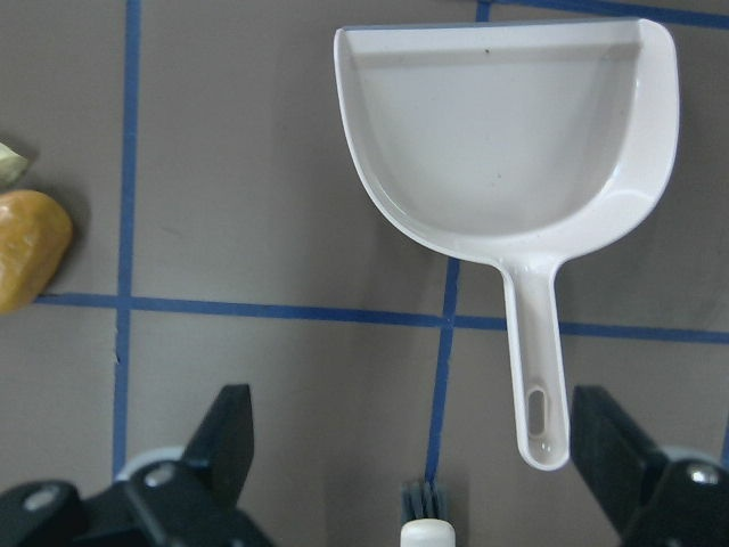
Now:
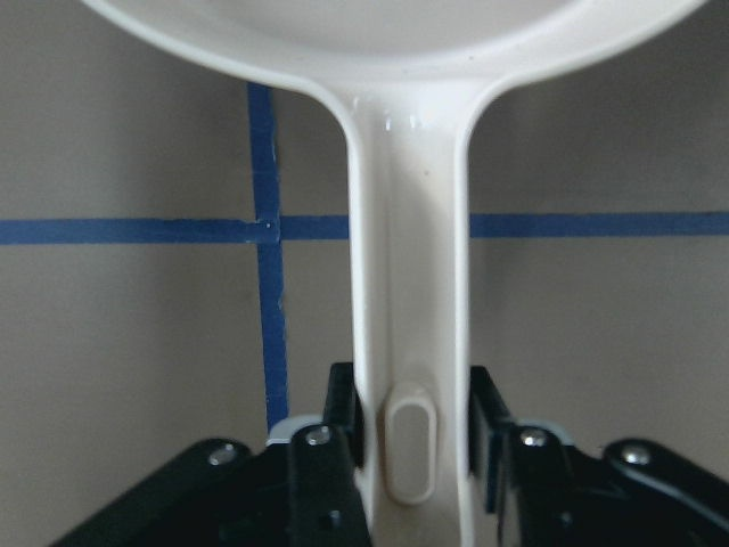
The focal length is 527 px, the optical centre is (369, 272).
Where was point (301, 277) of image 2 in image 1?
[461, 348]
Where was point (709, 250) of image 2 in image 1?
[674, 349]
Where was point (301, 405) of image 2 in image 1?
[453, 419]
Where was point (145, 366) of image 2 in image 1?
[373, 390]
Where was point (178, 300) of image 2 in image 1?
[396, 355]
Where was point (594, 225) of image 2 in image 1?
[613, 331]
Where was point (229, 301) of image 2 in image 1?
[423, 358]
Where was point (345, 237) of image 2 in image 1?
[486, 328]
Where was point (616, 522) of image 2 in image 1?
on the gripper
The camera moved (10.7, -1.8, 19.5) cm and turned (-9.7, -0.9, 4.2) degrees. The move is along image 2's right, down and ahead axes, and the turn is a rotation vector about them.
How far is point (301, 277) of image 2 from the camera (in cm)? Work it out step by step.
In image 1: (461, 348)
Lens distortion: small
With the camera's turn undone = (461, 348) rotated by (9.7, 0.9, -4.2) degrees = (471, 251)
Disparity in x = 471 - 301 = 170 px
Pixels from centre = 471 - 369 = 102 px
Depth = (focal length * move right - pixels from centre * move ahead) / disparity = (527 * 10.7 - 102 * 19.5) / 170 = (5638.9 - 1989) / 170 = 3649.9 / 170 = 21.5 cm
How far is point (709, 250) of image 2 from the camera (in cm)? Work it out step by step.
In image 1: (674, 349)
Lens distortion: small
With the camera's turn undone = (674, 349) rotated by (9.7, 0.9, -4.2) degrees = (685, 237)
Disparity in x = 685 - 709 = -24 px
Pixels from centre = 685 - 369 = 316 px
Depth = (focal length * move right - pixels from centre * move ahead) / disparity = (527 * 10.7 - 316 * 19.5) / (-24) = (5638.9 - 6162) / (-24) = -523.1 / (-24) = 21.8 cm
